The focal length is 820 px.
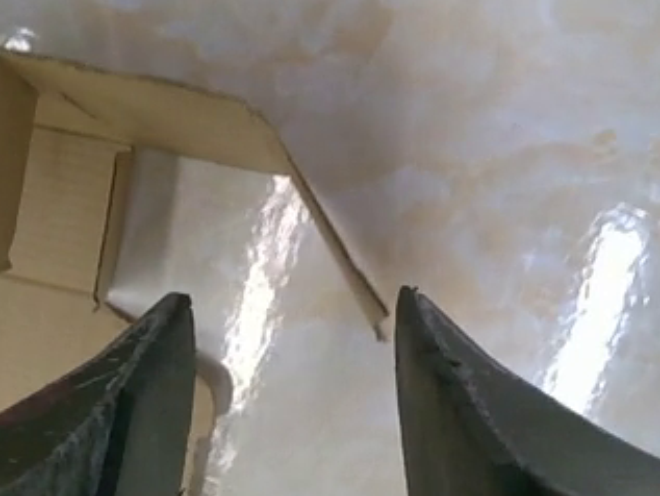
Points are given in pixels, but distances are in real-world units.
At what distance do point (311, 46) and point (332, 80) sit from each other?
1.2 cm

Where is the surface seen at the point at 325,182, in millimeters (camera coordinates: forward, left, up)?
(250, 1, 20)

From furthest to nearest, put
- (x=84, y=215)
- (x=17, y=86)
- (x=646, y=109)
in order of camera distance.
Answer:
(x=84, y=215), (x=646, y=109), (x=17, y=86)

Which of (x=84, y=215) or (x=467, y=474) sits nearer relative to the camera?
(x=467, y=474)

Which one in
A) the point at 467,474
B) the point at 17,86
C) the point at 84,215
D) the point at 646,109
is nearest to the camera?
the point at 467,474

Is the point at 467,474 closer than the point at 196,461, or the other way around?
the point at 467,474

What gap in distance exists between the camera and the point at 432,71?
0.794 ft

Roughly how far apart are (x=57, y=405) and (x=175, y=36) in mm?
178

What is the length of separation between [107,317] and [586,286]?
0.148m

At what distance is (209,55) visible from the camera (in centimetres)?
24.9

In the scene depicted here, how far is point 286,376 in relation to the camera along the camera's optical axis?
0.257 meters

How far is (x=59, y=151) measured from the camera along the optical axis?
0.258 metres

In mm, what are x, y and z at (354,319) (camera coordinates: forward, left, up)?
(253, -8, -22)

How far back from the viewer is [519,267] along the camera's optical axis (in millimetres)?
246

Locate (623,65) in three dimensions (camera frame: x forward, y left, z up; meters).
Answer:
(0.236, -0.085, 0.053)

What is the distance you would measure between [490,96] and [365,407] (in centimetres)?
10.2

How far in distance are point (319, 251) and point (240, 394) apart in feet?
0.171

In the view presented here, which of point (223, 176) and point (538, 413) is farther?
point (223, 176)

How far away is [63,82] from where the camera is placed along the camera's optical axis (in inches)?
7.02

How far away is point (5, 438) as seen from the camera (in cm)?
8.4

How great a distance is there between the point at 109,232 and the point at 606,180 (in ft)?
0.503

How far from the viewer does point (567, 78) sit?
0.238 m

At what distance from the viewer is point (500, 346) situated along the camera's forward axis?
24.9cm
